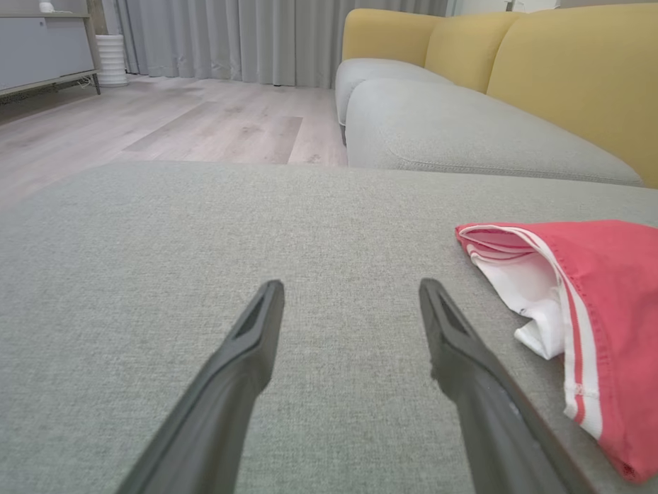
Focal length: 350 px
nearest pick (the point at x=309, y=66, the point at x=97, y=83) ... The point at x=97, y=83
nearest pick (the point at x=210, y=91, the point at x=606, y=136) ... The point at x=606, y=136
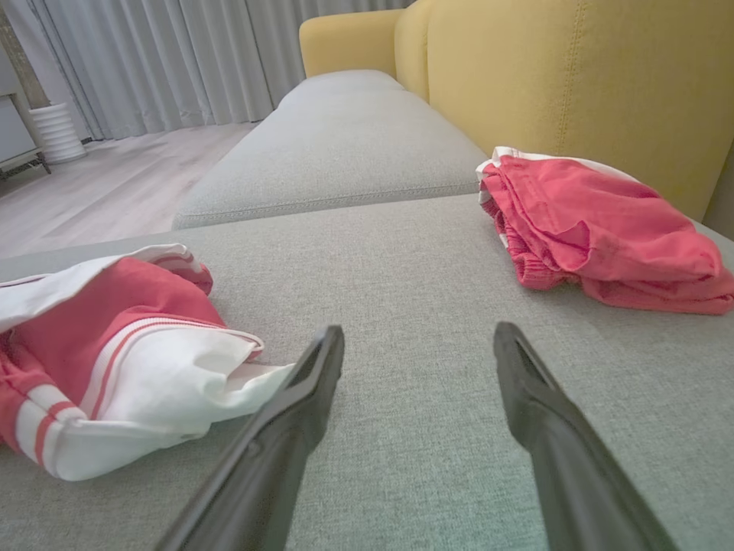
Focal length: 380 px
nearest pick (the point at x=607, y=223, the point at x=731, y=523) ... The point at x=731, y=523
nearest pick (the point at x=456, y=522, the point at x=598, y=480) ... The point at x=598, y=480
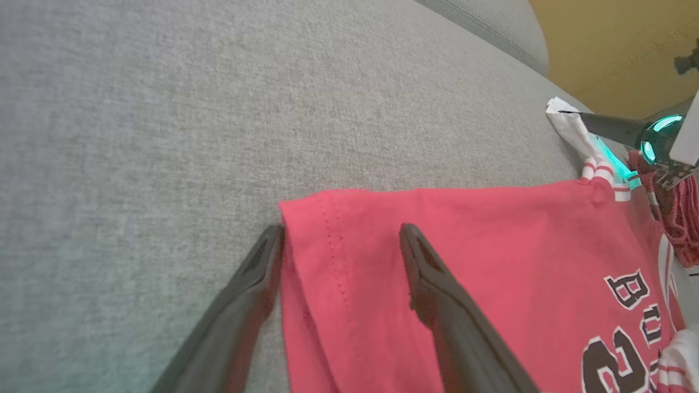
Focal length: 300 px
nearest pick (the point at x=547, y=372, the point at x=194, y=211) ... The point at x=194, y=211
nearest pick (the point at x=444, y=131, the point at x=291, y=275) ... The point at x=291, y=275
